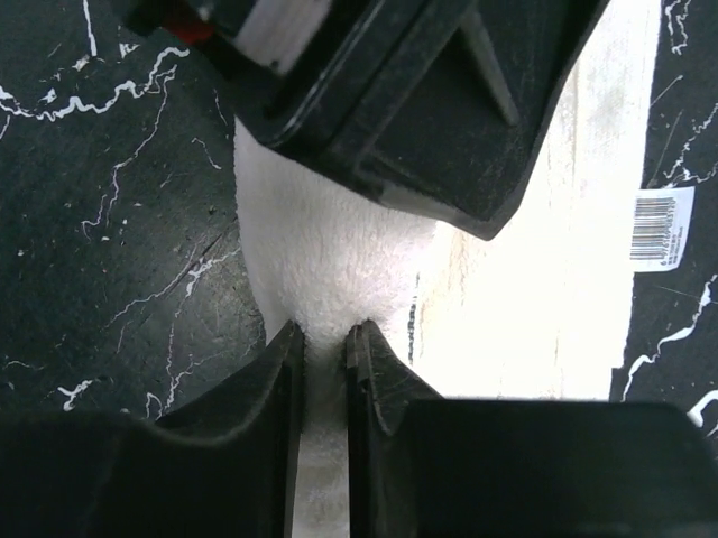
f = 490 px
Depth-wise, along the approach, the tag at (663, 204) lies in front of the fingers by 2.0 inches.
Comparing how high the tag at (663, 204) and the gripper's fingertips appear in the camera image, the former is higher.
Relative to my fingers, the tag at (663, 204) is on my right.
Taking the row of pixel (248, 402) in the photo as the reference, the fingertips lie above it.
